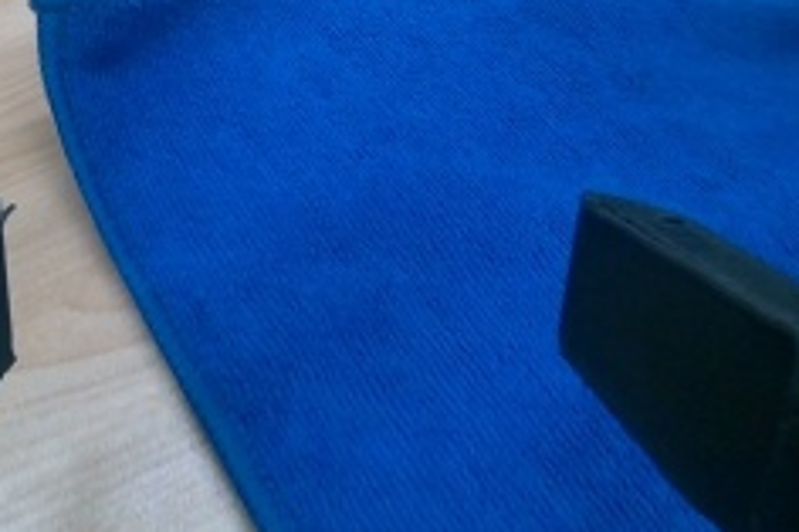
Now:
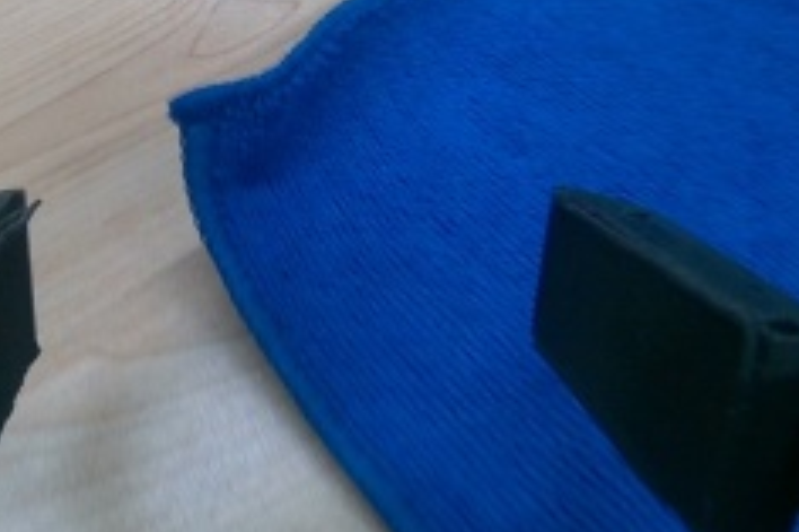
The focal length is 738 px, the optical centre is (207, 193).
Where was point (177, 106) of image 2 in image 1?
moved
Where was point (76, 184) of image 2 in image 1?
out of view
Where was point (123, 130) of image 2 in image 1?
out of view
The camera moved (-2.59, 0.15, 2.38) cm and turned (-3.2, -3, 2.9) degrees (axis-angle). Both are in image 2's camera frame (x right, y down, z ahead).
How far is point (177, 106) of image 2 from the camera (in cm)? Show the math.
In image 1: it moved, so can't triangulate
Estimated depth ≈ 15.3 cm
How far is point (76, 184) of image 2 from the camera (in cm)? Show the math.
In image 1: out of view, so can't triangulate
Estimated depth ≈ 15.8 cm
